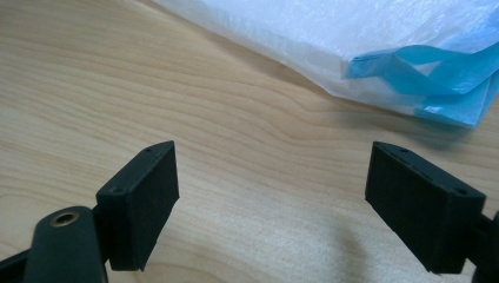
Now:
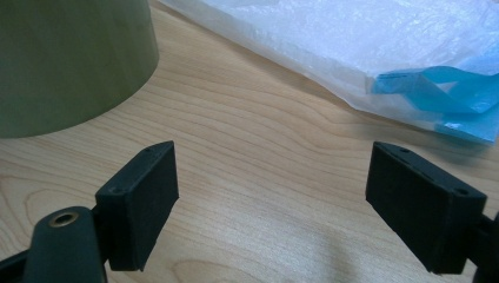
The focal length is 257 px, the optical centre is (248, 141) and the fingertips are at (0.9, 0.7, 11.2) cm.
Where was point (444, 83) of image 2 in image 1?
[425, 64]
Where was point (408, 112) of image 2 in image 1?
[388, 97]
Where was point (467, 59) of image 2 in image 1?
[452, 37]
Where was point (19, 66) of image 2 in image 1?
out of view
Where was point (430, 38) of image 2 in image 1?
[413, 16]
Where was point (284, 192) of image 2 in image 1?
[254, 188]
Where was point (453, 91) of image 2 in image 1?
[435, 72]
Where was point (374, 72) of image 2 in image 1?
[350, 55]
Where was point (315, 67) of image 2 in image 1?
[290, 53]
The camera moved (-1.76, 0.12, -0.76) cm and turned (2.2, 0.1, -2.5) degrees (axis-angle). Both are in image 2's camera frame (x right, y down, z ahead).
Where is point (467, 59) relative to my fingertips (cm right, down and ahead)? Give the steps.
Same point in image 1: (452, 37)
Lens distortion: small
Without the rotation = (452, 37) rotated by (-2.2, -0.1, 2.5) degrees = (452, 57)
Parallax in x = 452 - 467 = -15 px
Pixels from centre = 452 - 248 = 204 px
Depth = (focal length · move right - pixels from centre · move ahead) / parallax = (257 · (-1.76) - 204 · (-0.76)) / (-15) = (-452.32 - (-155.04)) / (-15) = -297.28 / (-15) = 19.8 cm
Right of the camera ≈ 17.1 cm
Down from the camera ≈ -6.3 cm
Offset = (right, down, depth) - fingertips = (17.1, -6.3, 19.8) - (0.9, 0.7, 11.2) = (16.2, -7.0, 8.6) cm
Between the fingers? no
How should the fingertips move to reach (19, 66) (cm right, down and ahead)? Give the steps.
Same point in image 1: out of view, so can't triangulate
Depth by eye ≈ 14.3 cm
Right of the camera ≈ -12.9 cm
Down from the camera ≈ -4.2 cm
Offset = (right, down, depth) - fingertips = (-12.9, -4.2, 14.3) - (0.9, 0.7, 11.2) = (-13.8, -4.9, 3.1) cm
Between the fingers? no
